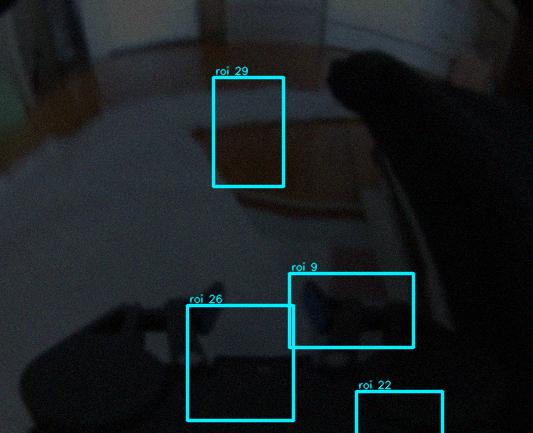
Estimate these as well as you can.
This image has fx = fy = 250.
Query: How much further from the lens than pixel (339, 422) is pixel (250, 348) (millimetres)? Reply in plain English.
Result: Approximately 141 mm.
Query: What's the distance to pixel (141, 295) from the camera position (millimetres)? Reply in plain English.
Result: I'd say 193 mm.
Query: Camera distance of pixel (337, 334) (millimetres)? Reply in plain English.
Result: I'd say 67 mm.
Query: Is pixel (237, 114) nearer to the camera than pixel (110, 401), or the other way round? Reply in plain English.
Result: Pixel (110, 401) is nearer the lens.
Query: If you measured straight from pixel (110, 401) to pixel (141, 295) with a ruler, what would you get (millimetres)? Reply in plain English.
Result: 177 mm or so.
